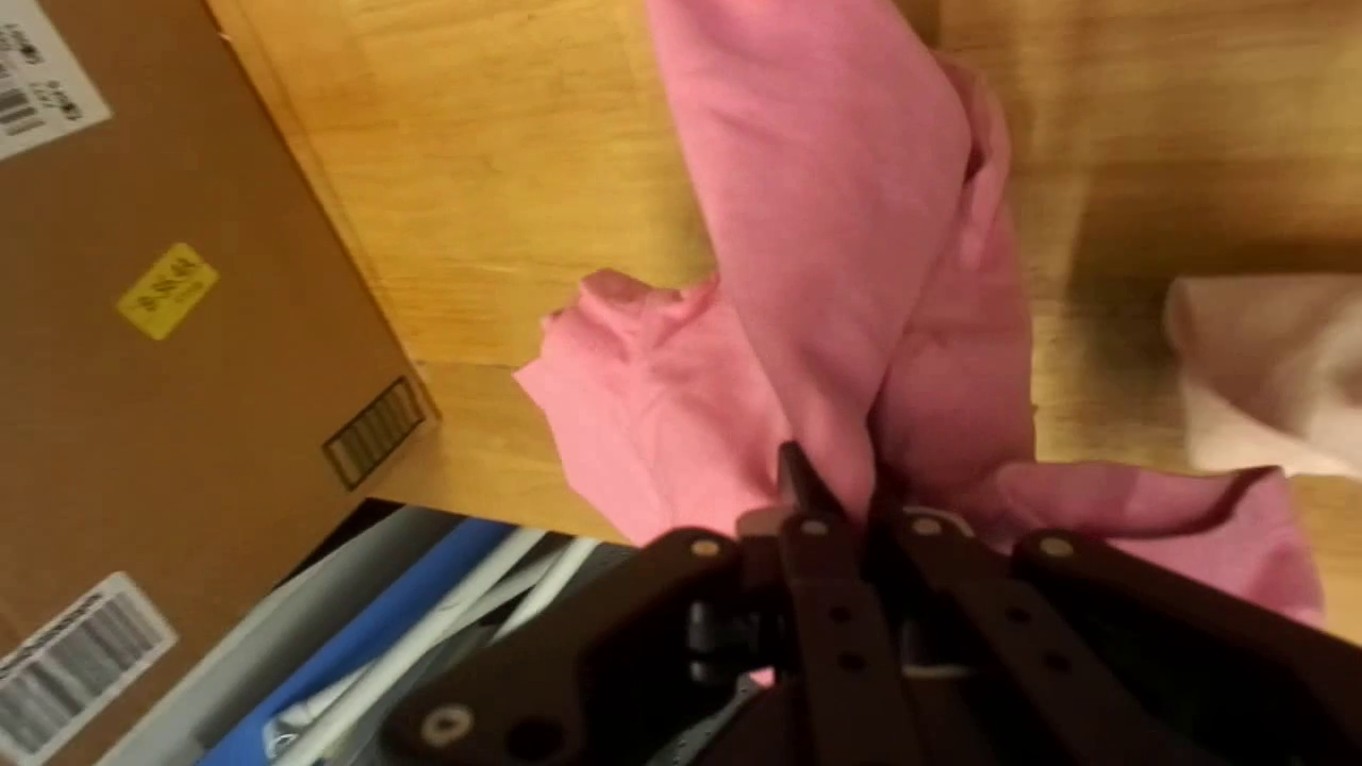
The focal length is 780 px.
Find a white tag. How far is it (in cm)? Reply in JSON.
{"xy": [97, 647], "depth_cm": 36.3}
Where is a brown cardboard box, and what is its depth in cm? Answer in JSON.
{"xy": [196, 445], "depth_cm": 40.3}
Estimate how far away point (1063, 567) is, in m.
0.116
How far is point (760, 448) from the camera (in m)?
0.193
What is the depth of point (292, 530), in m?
0.452
